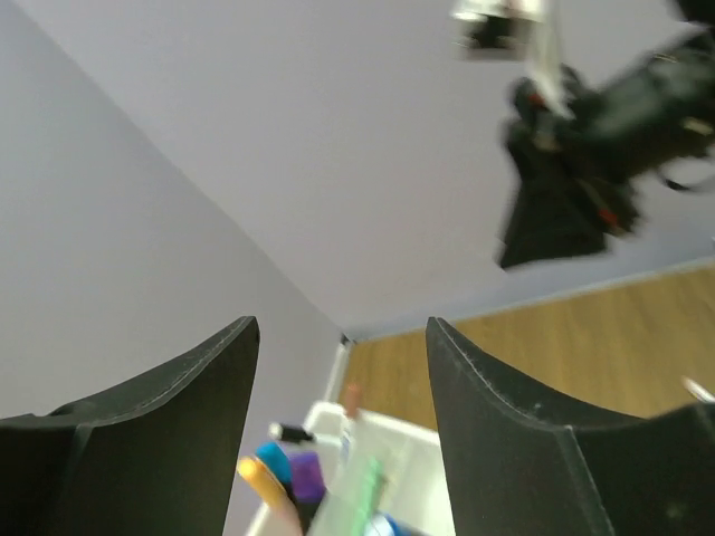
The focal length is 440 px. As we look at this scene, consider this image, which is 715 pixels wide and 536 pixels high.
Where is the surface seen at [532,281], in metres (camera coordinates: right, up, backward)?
(0.291, -0.014, -0.739)

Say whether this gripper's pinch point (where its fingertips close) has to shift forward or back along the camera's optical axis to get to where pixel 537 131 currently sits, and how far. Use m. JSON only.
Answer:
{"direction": "forward", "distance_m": 0.073}

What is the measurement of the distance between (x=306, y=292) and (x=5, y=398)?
0.513 metres

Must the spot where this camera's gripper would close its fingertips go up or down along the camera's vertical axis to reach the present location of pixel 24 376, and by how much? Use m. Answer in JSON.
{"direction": "down", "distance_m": 0.095}

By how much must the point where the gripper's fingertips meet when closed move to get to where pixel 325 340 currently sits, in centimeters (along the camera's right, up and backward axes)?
(-6.5, -11.8, -75.0)

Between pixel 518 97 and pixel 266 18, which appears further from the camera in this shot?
pixel 266 18

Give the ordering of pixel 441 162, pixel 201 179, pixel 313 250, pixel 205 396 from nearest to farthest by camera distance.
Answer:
pixel 205 396 < pixel 441 162 < pixel 201 179 < pixel 313 250

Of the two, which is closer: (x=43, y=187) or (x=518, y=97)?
(x=518, y=97)

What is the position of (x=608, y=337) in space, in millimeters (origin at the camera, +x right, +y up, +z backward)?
(335, -87, -587)

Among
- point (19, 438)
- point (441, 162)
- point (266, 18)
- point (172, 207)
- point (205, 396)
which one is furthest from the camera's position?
point (172, 207)

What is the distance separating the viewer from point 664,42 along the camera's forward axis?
0.456 metres

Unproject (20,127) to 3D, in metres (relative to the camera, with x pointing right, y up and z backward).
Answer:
(-0.423, 0.181, -0.538)

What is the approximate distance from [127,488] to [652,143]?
254 millimetres

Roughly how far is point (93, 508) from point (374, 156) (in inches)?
24.04

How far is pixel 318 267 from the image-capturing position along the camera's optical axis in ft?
2.710

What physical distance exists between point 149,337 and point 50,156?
0.871 ft

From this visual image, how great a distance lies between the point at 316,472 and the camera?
35.5cm

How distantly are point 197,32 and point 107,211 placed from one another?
267mm

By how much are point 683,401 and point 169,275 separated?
682 mm

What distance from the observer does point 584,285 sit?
67.3 cm

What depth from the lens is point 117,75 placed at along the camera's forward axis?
0.621 m

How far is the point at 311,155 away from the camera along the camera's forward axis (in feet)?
2.149

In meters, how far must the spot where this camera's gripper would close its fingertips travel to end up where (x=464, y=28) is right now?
0.167

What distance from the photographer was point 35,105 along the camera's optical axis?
0.559m

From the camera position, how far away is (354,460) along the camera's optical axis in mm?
377

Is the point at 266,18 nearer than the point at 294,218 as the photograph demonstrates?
Yes

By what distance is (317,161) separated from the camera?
659 millimetres
